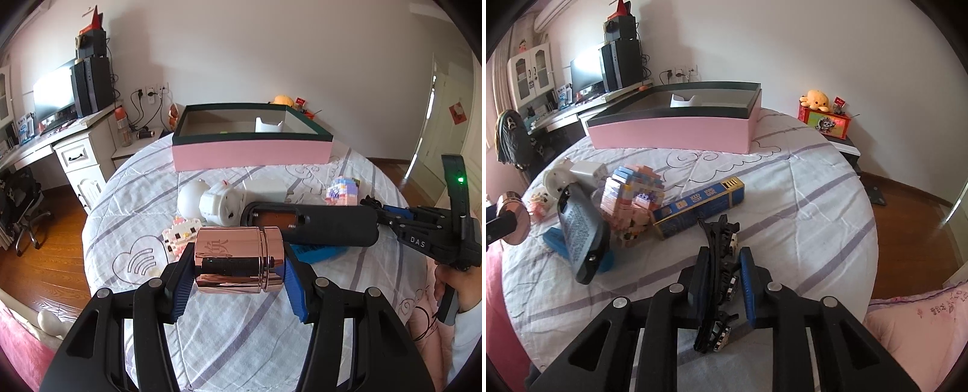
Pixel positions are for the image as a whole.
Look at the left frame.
A grasp on the shiny rose-gold canister at column 229, row 244 requires a jaw opening of about 0.050 meters.
Looking through the camera, the white charger at column 265, row 189 is about 0.202 meters away.
When the shiny rose-gold canister at column 229, row 244 and the white round toy at column 220, row 202 are compared by distance to the camera, the closer is the shiny rose-gold canister.
